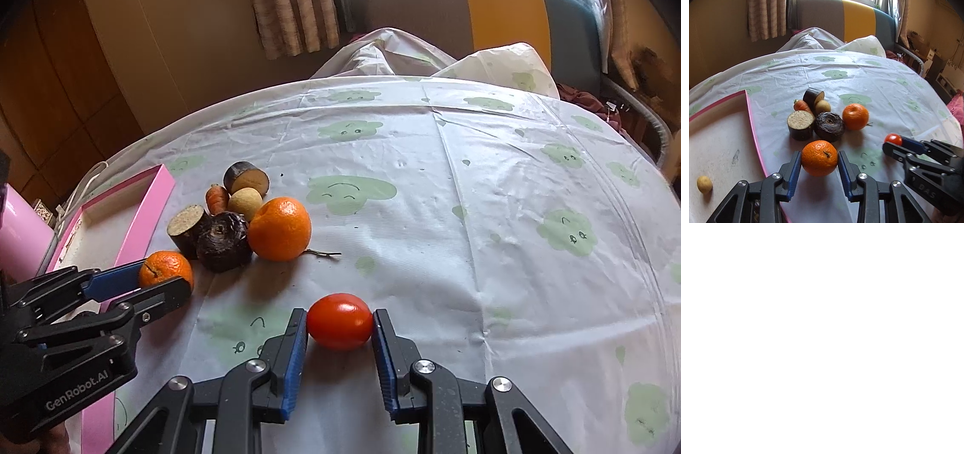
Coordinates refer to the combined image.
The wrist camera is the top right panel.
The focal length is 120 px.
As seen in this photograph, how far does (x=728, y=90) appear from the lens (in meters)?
0.21

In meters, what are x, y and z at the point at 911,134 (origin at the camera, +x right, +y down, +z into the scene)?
(0.171, 0.040, 0.184)

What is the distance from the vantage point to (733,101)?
164 mm

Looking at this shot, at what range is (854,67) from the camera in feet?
1.07

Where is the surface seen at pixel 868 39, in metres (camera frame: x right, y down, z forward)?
(0.249, -0.420, 0.553)

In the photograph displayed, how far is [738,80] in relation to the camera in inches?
9.15

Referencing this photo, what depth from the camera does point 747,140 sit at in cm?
13.7

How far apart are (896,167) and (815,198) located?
0.12m

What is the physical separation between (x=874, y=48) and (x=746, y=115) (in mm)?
668

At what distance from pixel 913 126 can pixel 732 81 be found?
17.58 inches

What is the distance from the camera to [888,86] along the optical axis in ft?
0.94

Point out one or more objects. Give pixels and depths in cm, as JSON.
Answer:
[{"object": "pale round fruit", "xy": [823, 107], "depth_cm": 17.7}, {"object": "carrot", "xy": [801, 105], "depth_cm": 17.7}, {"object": "cloth", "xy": [888, 96], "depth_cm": 25.4}]

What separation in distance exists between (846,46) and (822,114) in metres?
0.54

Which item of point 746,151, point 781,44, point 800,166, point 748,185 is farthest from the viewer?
point 781,44

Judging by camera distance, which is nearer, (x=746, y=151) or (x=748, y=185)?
(x=748, y=185)

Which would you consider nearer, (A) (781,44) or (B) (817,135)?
(B) (817,135)

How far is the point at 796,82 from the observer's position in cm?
24.5

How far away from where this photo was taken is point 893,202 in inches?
1.81
